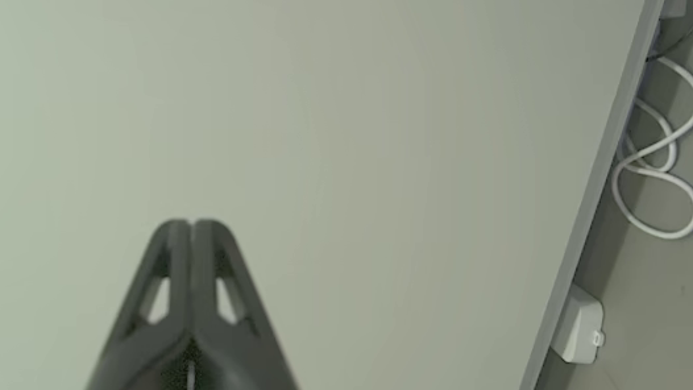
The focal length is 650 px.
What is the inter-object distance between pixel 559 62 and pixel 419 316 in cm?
36.3

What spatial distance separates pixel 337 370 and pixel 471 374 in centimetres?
18.9

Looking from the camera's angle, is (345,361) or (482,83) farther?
(345,361)

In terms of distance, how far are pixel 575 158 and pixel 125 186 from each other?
530mm

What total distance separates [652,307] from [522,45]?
1.174ft

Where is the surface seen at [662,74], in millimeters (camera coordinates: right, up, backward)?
(361, 142, -847)

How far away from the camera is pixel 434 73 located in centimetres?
74.2

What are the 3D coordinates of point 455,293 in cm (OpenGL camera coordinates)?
(13.7, -12.9, -89.4)

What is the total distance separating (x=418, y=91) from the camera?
0.75 m

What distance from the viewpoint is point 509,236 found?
0.86 m

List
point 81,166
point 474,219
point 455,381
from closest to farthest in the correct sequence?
point 81,166
point 474,219
point 455,381

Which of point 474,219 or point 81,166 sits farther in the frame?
point 474,219

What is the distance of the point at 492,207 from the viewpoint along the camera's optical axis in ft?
2.75

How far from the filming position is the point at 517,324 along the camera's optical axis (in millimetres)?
937

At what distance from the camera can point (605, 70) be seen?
777 millimetres

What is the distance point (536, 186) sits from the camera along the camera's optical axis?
0.83 metres

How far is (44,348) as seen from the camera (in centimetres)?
83.1

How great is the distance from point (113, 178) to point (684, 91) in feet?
2.14

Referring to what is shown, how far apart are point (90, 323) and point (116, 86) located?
1.124 feet

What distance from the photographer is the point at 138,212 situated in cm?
76.0

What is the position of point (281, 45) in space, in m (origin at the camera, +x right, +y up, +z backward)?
(-0.071, 0.161, -0.696)

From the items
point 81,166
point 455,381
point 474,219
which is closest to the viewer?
point 81,166
